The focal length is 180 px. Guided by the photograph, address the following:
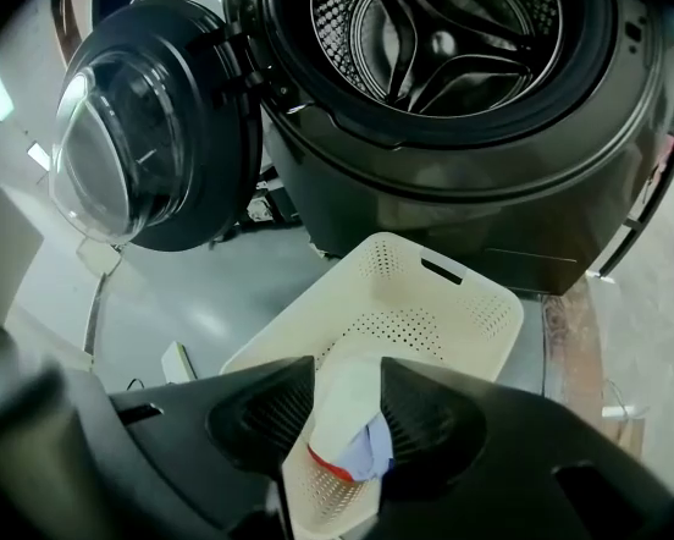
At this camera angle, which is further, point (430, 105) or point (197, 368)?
point (197, 368)

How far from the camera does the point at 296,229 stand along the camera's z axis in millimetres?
622

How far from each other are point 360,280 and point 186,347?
0.608 meters

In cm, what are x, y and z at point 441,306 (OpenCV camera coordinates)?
(17.1, 6.0, 27.4)

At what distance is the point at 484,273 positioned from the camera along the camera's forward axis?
270 mm

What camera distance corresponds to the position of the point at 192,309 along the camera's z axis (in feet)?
1.856

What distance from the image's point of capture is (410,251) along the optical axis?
27.7 cm

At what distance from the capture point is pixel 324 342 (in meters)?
0.324

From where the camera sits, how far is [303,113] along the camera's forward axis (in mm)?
213

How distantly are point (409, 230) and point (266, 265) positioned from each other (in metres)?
0.449

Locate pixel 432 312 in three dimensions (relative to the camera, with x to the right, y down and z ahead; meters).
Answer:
(0.167, 0.074, 0.294)

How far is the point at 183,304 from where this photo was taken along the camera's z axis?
592 mm

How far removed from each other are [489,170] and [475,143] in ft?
0.121

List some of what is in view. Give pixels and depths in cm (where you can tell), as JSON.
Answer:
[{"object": "white garment", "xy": [343, 418]}, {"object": "cream perforated basket", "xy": [447, 297], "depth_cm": 25.8}, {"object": "dark washing machine", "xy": [447, 34]}]

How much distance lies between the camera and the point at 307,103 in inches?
7.85

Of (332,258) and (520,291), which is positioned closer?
(520,291)

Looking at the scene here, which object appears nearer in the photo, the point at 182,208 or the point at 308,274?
the point at 182,208

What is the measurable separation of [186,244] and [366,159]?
390mm
